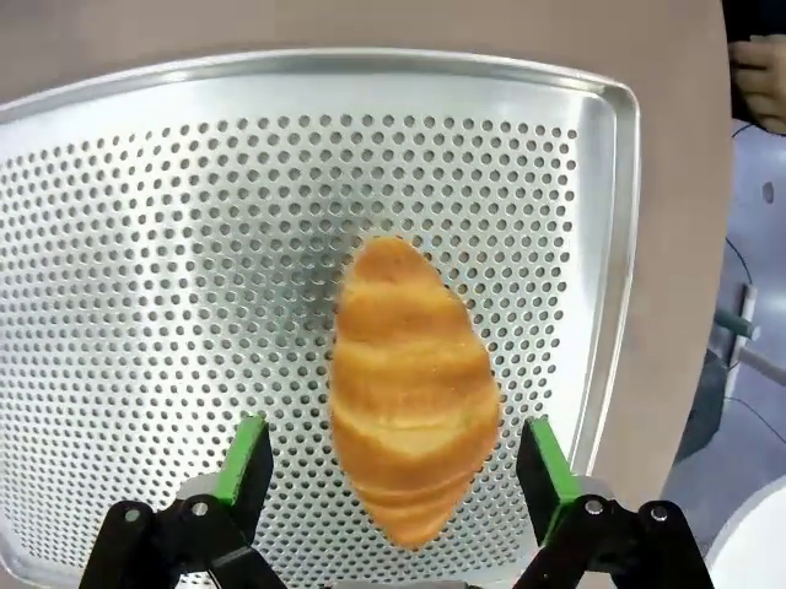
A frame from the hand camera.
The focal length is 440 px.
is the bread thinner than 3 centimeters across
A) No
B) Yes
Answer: A
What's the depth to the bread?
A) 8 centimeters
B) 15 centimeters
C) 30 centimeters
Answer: B
